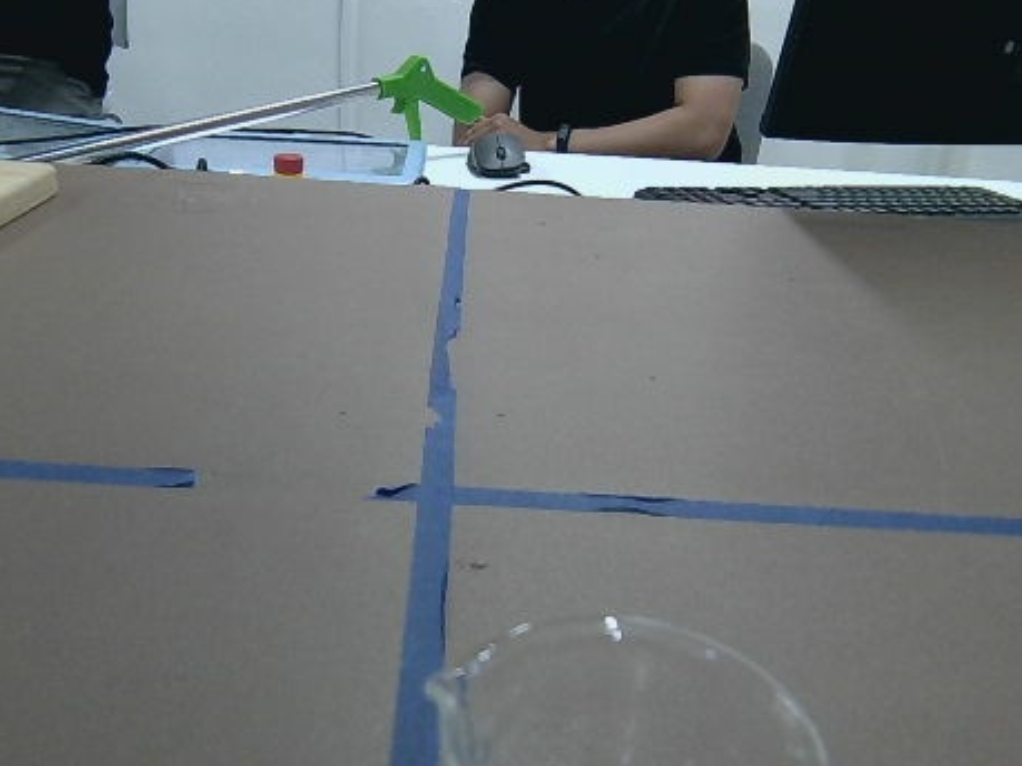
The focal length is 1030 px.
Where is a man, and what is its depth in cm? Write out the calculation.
Position in the image: (613, 23)
Opposite edges: (474, 4), (747, 27)
Size in pixels = sqrt((747 - 474)^2 + (27 - 4)^2) = 274 px
True size ≈ 44.2 cm
Depth = focal length * true size / size in pixels = 1030 * 44.2 / 274 = 166.2 cm
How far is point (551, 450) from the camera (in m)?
0.34
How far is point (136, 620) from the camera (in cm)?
24.7
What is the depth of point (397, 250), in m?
0.54
